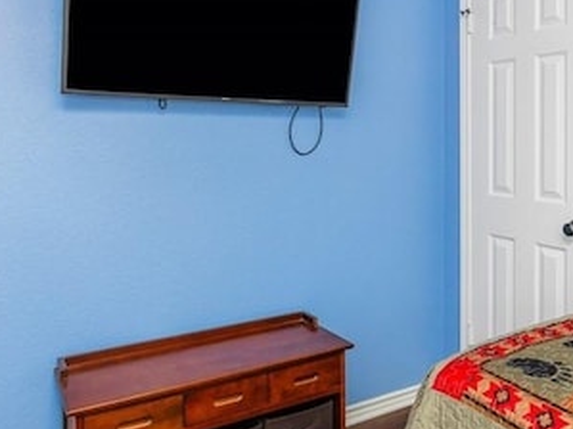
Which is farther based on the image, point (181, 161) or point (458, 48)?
point (458, 48)

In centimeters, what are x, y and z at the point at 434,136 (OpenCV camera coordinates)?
(78, -42, 282)

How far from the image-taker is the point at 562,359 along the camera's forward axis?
1410mm

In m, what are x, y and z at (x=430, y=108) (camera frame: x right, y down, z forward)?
(0.76, -0.56, 2.78)

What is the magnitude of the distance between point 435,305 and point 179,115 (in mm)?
1679

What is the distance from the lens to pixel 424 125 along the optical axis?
9.11 feet

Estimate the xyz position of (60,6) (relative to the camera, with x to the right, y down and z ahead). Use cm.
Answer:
(-81, -76, 195)

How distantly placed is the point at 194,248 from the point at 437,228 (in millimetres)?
1313

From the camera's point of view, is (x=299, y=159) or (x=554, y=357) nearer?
(x=554, y=357)

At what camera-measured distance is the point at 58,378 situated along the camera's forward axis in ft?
6.67

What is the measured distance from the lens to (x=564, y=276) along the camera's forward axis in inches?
89.5

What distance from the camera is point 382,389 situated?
2849mm

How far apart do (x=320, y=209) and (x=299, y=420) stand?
876 millimetres

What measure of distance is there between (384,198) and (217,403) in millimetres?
1240

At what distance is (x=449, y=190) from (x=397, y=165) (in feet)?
1.11

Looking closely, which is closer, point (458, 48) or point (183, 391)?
point (183, 391)

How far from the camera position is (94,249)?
6.95 feet

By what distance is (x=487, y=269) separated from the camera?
265cm

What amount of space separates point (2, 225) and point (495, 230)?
2055mm

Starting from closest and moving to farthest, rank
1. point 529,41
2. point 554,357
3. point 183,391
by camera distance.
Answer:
point 554,357, point 183,391, point 529,41

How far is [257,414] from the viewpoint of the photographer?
2104mm

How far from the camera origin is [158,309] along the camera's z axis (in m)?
2.26

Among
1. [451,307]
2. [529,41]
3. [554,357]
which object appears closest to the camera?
[554,357]
